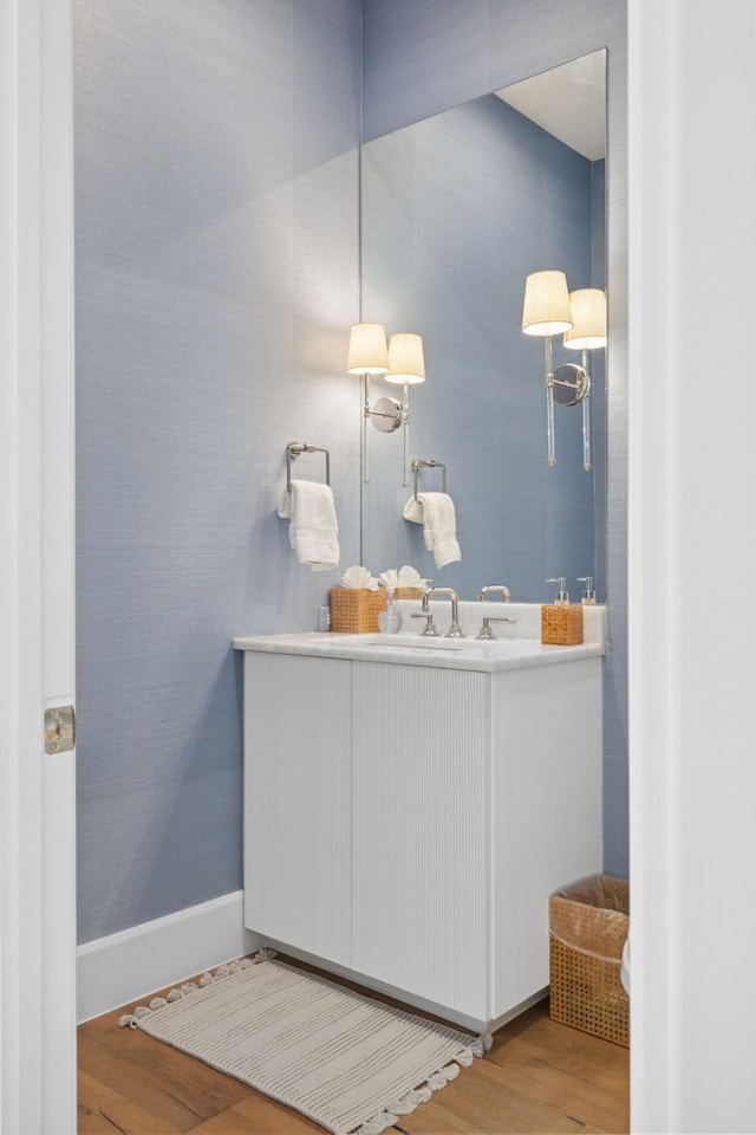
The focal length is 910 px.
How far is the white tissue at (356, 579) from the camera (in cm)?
282.4
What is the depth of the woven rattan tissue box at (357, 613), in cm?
280.1
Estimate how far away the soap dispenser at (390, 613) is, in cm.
279.1
